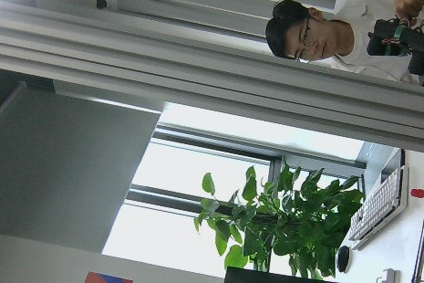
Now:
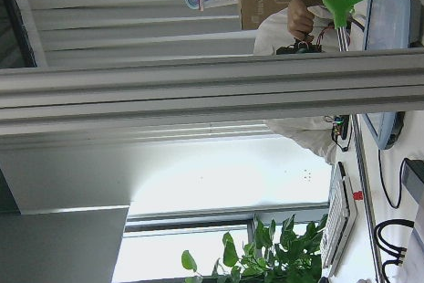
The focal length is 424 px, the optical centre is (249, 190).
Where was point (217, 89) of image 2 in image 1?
[370, 111]
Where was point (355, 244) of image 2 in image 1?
[393, 232]
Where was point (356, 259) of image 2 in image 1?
[391, 248]
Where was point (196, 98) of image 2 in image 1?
[345, 113]
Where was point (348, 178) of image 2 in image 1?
[408, 168]
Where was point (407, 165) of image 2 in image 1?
out of view
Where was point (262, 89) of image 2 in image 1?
[414, 122]
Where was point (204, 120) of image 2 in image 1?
[344, 134]
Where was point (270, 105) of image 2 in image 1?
[413, 136]
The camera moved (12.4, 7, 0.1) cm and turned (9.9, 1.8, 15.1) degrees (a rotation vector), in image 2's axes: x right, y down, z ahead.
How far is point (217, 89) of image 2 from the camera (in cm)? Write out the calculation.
In image 1: (370, 111)
Lens distortion: small
Corrected for the turn = (370, 111) rotated by (-9.9, -1.8, -15.1) degrees = (339, 159)
Parallax in x = 339 - 217 = 122 px
Pixels from centre = 339 - 249 = 90 px
Depth = (focal length * move right - pixels from centre * move ahead) / parallax = (424 * 12.4 - 90 * 0.1) / 122 = (5257.6 - 9) / 122 = 5248.6 / 122 = 43.0 cm
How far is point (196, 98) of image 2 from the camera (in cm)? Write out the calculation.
In image 1: (345, 113)
Lens distortion: small
Corrected for the turn = (345, 113) rotated by (-9.9, -1.8, -15.1) degrees = (316, 167)
Parallax in x = 316 - 196 = 120 px
Pixels from centre = 316 - 249 = 67 px
Depth = (focal length * move right - pixels from centre * move ahead) / parallax = (424 * 12.4 - 67 * 0.1) / 120 = (5257.6 - 6.7) / 120 = 5250.9 / 120 = 43.8 cm
